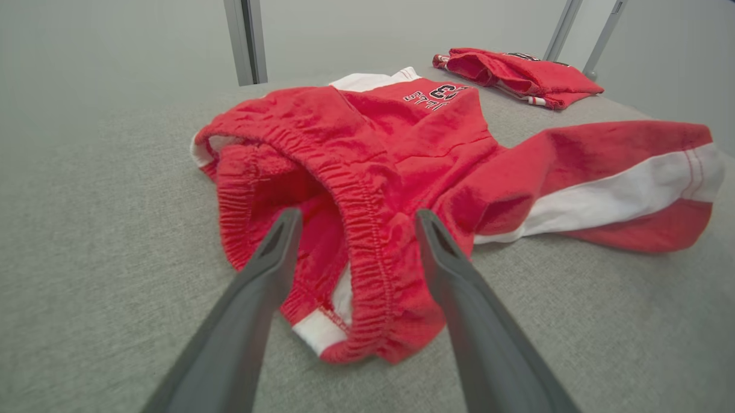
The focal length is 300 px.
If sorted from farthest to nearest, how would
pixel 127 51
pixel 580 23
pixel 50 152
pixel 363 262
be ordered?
pixel 580 23 → pixel 127 51 → pixel 50 152 → pixel 363 262

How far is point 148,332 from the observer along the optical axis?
5.09 inches

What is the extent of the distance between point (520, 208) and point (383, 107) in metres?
0.156

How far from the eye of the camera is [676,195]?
183mm

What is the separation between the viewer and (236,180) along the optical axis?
14.0cm

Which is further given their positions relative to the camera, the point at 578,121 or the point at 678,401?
the point at 578,121

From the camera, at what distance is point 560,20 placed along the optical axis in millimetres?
1021

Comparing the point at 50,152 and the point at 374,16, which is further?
the point at 374,16

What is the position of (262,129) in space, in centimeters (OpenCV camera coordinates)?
(-5.7, -4.2, 15.7)

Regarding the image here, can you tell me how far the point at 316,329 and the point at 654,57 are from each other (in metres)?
1.325

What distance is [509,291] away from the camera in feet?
0.547

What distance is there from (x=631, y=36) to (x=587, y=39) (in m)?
0.133

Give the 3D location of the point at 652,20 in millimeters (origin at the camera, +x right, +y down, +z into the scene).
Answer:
(910, -592, 871)

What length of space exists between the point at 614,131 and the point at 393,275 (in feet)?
0.550

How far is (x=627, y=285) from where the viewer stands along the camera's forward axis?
179 millimetres

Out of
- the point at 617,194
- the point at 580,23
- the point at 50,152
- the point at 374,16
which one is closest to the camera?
the point at 617,194

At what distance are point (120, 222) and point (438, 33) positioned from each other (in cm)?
87.8

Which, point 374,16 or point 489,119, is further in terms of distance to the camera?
point 374,16

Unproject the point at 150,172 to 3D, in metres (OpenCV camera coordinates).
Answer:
(-0.154, -0.024, 0.205)

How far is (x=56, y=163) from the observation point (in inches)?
8.26

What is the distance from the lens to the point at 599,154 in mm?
177

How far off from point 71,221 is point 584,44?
4.733 feet

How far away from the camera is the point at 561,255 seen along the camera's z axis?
0.189 meters
